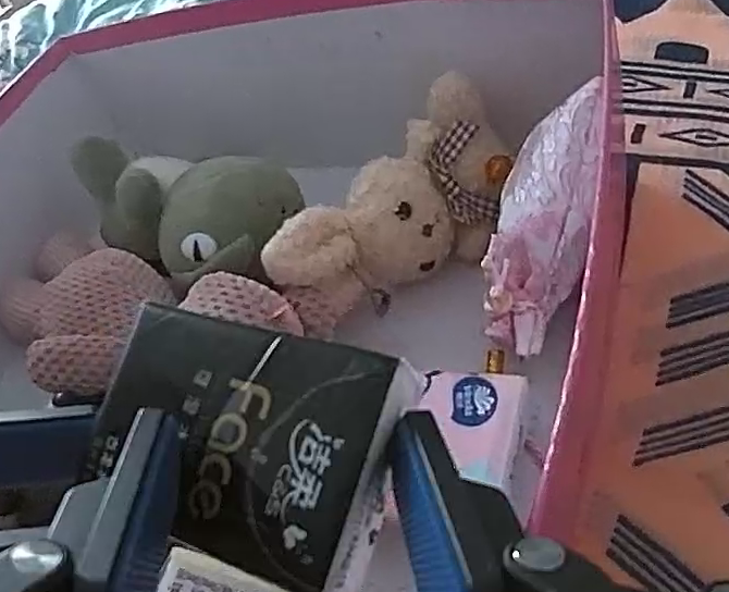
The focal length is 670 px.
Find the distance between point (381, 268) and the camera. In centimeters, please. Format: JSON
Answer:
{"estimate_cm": 25.2}
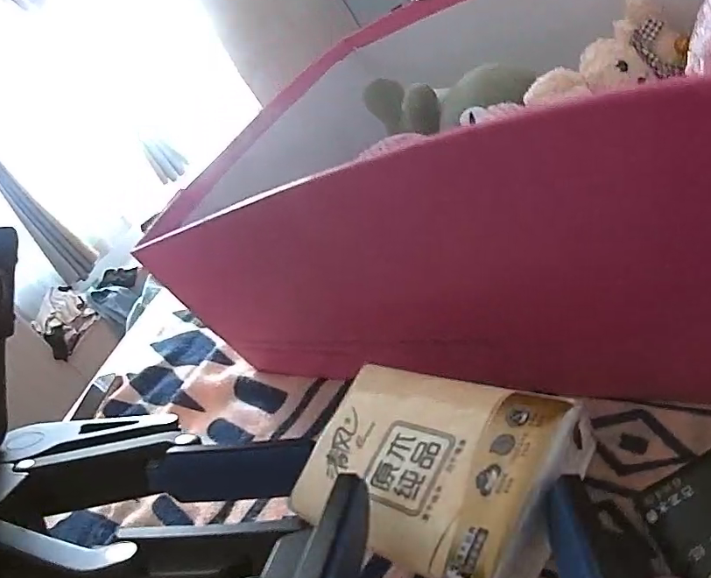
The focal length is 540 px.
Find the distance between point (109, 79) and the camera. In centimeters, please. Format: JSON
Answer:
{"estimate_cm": 224.3}
